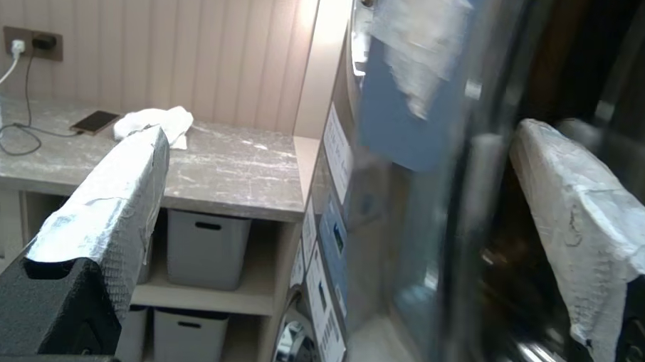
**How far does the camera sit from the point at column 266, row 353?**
5.1 ft

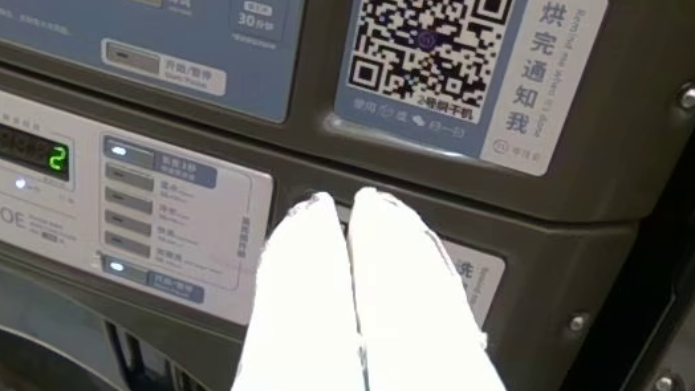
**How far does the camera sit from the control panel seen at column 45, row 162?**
1.5 ft

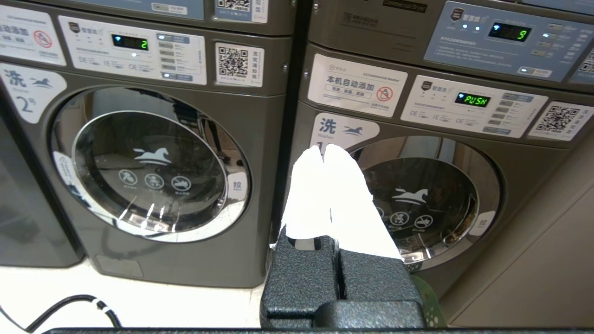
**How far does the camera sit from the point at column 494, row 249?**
3.2 ft

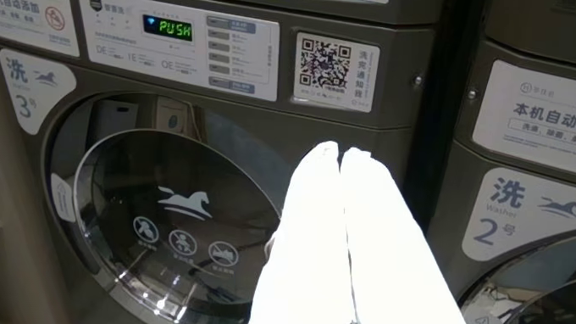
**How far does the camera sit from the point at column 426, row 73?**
2.2 ft

